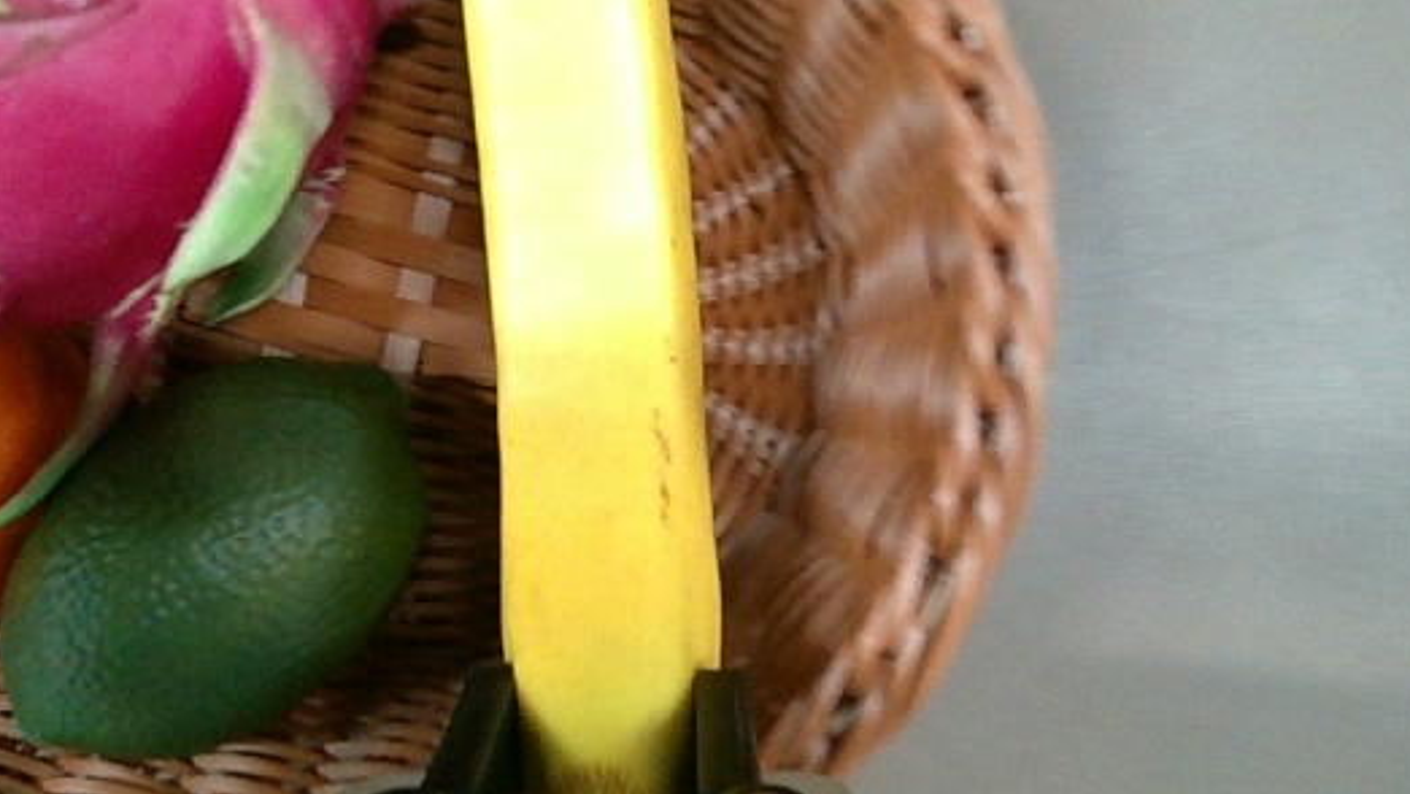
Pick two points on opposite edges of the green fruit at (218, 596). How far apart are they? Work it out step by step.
Actual span ~ 6.4 cm
Opposite edges: (167, 390), (253, 733)
Span in pixels = sqrt((253 - 167)**2 + (733 - 390)**2) = 354 px
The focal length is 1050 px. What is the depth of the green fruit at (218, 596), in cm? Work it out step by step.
Distance = focal length * actual span / span in pixels = 1050 * 6.4 / 354 = 19.0 cm
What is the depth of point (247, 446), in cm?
18.4
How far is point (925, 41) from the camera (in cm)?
16.7
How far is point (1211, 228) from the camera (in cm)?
23.7
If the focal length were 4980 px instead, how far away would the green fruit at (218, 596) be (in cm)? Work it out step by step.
Distance = focal length * actual span / span in pixels = 4980 * 6.4 / 354 = 90.0 cm
